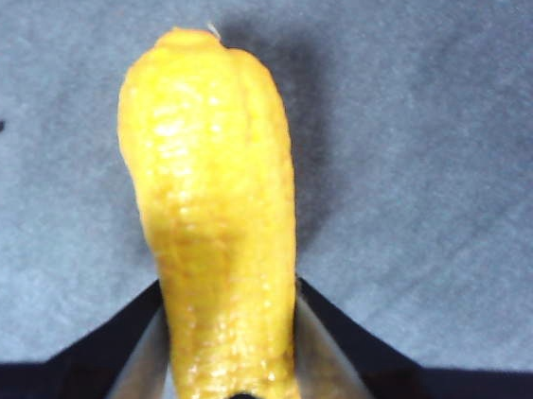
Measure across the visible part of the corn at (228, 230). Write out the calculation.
Actual size ≈ 3.7 cm
Edge pixels: (145, 239), (294, 223)
Apparent size = √((294 - 145)² + (239 - 223)²) = 150 px
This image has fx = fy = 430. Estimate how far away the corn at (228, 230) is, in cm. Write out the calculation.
Depth = focal length × actual size / apparent size = 430 × 3.7 / 150 = 10.6 cm
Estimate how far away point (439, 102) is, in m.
0.130
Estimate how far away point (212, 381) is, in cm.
10.4
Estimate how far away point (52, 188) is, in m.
0.136
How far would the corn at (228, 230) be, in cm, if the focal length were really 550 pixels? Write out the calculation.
Depth = focal length × actual size / apparent size = 550 × 3.7 / 150 = 13.6 cm
